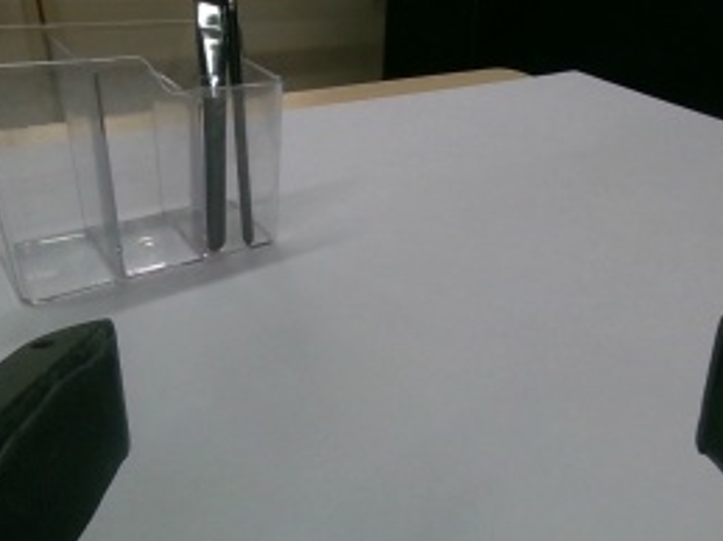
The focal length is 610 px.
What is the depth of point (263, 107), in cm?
27.7
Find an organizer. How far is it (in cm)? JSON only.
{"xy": [87, 98], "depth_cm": 22.9}
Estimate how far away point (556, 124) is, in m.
0.540
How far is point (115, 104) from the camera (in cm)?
23.5
